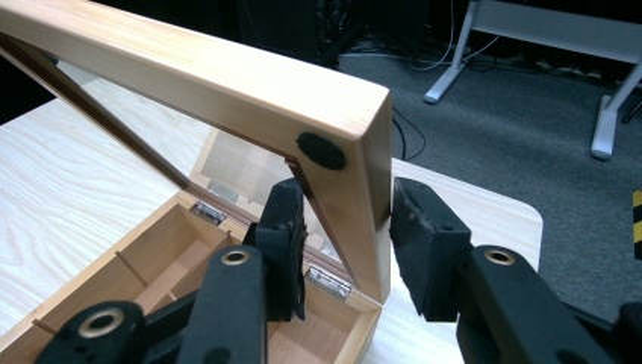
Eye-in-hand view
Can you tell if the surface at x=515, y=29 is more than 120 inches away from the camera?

no

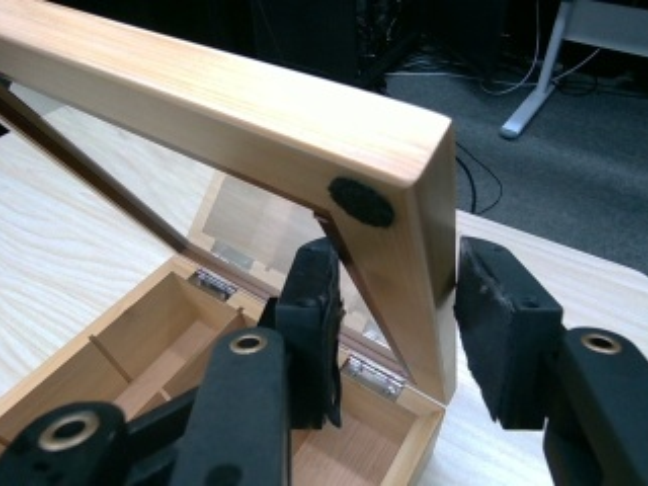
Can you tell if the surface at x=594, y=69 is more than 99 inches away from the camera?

no

